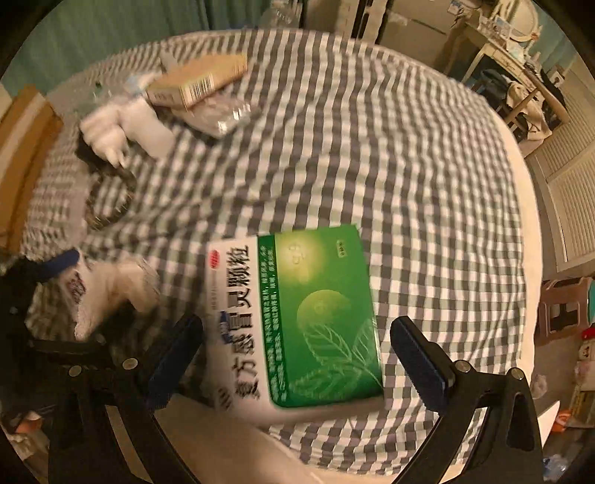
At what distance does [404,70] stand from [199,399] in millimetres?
459

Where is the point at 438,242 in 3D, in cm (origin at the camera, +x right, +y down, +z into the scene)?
(13.6, -0.6, 19.2)

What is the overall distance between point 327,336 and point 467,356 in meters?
0.183

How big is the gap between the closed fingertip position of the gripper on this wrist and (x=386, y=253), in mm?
102

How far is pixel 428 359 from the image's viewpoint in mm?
70

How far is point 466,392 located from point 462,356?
162 mm

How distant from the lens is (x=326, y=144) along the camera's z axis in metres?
0.208

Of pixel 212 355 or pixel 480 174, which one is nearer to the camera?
pixel 212 355

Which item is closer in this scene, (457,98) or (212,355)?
(212,355)

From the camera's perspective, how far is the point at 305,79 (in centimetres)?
21.8

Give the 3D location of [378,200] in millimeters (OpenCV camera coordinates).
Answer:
(74, -45, 199)

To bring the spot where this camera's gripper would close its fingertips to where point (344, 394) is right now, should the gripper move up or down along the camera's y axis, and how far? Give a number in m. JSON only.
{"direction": "down", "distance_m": 0.025}

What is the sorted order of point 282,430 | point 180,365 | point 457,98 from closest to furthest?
1. point 180,365
2. point 282,430
3. point 457,98

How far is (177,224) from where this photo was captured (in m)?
0.186

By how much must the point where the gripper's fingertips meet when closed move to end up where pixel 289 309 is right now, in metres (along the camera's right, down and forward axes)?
(-0.005, -0.011, -0.034)

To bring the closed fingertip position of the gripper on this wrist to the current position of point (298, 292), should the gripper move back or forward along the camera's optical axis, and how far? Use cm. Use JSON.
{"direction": "back", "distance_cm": 3.2}

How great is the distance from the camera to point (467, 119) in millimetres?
228

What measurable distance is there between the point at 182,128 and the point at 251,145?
0.089m

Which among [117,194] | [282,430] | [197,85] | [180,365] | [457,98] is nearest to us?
[180,365]

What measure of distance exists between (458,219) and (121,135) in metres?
0.365

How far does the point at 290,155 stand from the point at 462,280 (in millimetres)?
209

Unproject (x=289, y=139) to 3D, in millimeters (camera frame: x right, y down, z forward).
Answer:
(-8, -109, 210)

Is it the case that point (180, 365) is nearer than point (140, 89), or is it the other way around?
point (180, 365)

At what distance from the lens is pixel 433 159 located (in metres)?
0.210

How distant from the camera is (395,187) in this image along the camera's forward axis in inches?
7.94

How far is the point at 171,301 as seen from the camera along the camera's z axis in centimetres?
16.7

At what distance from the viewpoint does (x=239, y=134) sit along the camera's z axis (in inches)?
8.31
